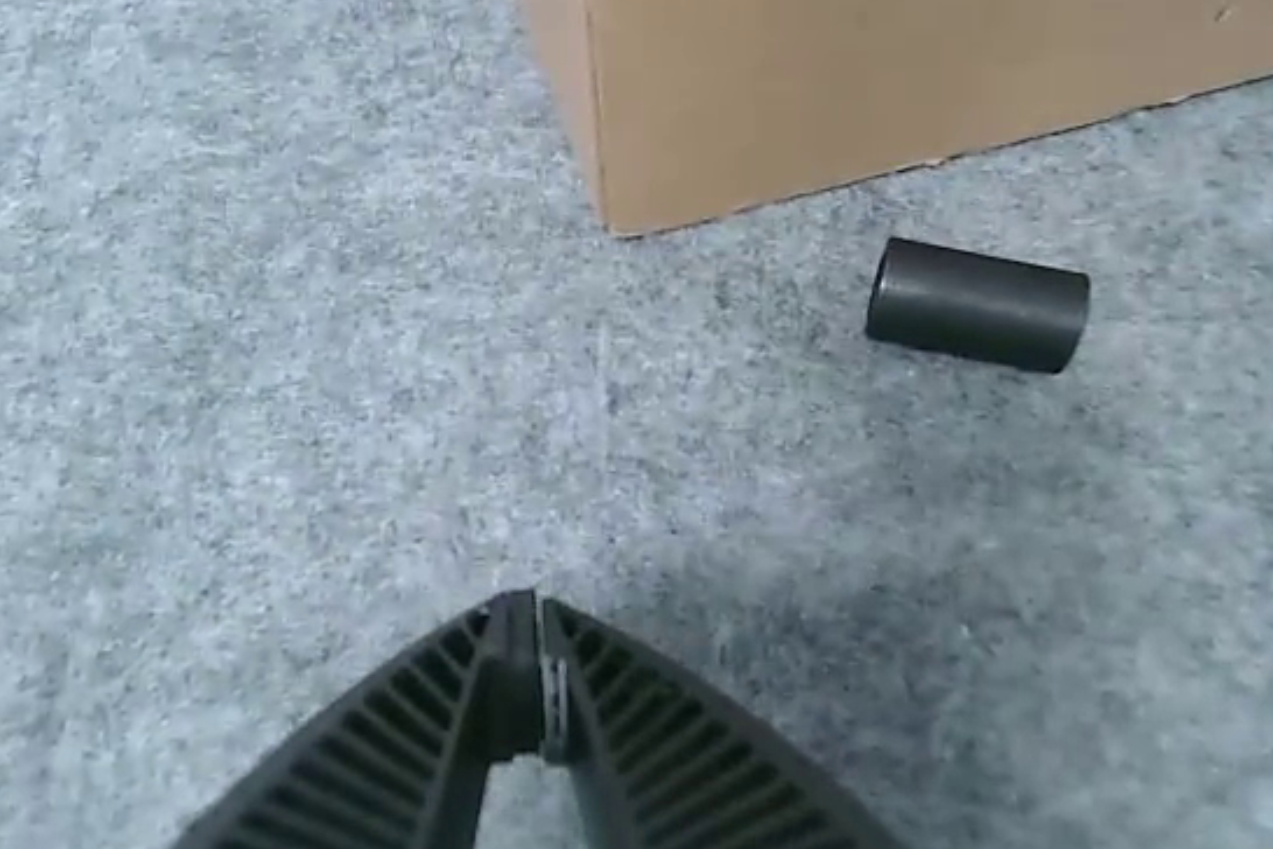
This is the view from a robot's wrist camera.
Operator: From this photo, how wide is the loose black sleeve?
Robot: Approximately 0.017 metres
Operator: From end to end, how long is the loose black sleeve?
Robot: Approximately 0.035 metres
